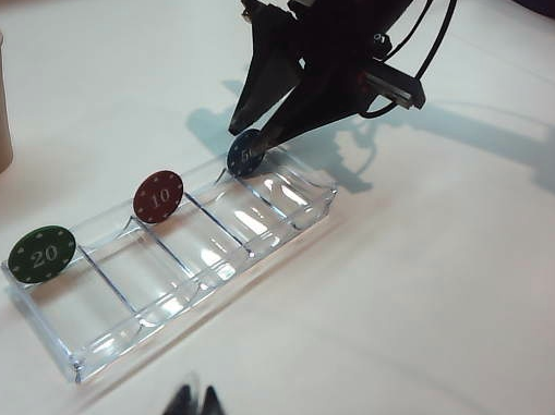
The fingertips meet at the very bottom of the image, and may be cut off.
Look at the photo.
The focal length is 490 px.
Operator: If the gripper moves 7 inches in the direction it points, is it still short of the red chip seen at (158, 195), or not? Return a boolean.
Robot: True
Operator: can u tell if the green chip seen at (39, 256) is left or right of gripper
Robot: left
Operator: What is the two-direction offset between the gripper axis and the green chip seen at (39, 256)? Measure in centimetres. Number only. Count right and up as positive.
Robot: -10.5, -7.6
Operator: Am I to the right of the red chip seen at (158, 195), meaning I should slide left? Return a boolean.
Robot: True
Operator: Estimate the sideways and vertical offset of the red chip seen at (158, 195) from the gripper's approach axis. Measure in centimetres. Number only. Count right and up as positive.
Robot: -4.7, -6.6
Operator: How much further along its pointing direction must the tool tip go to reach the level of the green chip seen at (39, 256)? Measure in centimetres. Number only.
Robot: 16.0
